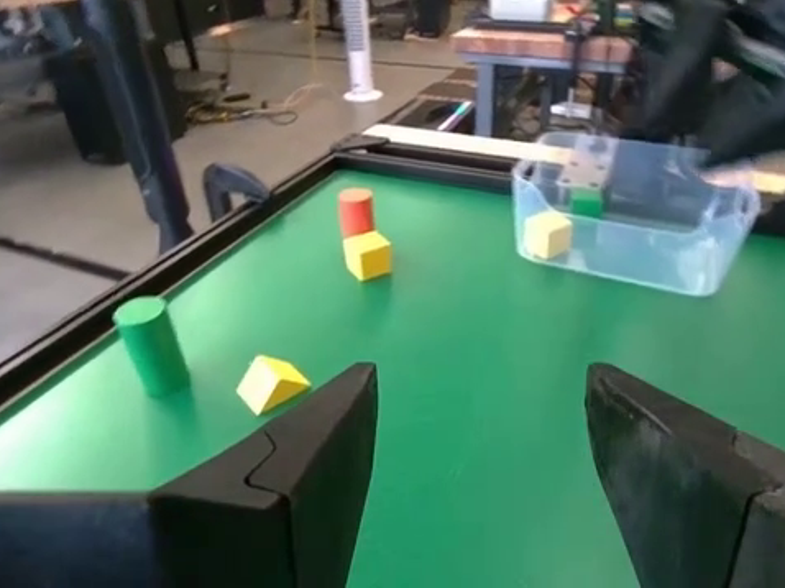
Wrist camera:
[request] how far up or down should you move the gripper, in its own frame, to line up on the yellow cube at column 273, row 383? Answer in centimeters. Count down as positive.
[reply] 11.4
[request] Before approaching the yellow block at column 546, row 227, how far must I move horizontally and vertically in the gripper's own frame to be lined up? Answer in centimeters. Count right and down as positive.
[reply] [8.1, 4.6]
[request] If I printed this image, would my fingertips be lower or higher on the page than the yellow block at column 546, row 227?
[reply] lower
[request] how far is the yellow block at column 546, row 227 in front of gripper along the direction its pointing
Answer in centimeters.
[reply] 35.8
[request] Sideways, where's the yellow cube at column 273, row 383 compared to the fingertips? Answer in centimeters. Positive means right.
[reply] -11.7
